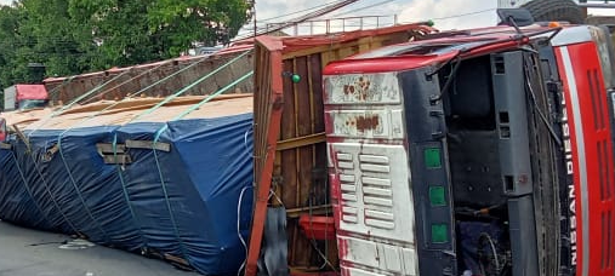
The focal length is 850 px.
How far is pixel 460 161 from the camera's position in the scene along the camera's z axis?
8445 millimetres

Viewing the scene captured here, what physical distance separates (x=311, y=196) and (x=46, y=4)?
38.1m

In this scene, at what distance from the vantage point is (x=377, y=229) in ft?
26.7

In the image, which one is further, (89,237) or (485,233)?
(89,237)

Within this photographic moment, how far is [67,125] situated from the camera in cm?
1280

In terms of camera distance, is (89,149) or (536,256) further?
(89,149)

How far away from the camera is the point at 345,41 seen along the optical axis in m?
9.70

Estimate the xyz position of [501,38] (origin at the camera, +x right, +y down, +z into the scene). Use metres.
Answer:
(1.67, -0.87, 7.80)

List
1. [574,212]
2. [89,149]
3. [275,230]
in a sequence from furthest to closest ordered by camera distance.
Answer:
[89,149] > [275,230] > [574,212]

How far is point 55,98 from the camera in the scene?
1859 centimetres

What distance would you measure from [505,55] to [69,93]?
1218 centimetres

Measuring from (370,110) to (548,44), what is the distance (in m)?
1.62

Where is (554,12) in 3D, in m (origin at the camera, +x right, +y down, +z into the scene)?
(2.94, -1.50, 10.83)

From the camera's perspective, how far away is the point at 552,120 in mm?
7582

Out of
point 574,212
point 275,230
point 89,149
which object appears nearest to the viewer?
point 574,212

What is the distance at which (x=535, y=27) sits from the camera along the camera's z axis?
839 cm

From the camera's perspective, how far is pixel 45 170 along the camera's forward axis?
13.1 m

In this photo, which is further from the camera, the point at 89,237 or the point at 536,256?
the point at 89,237

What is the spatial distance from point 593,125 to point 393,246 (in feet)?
6.56

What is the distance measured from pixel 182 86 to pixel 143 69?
217 centimetres

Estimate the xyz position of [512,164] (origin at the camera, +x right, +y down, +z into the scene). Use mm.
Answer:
(1728, 229, 7572)

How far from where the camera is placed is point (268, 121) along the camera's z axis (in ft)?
28.9

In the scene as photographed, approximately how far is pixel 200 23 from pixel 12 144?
17898 millimetres
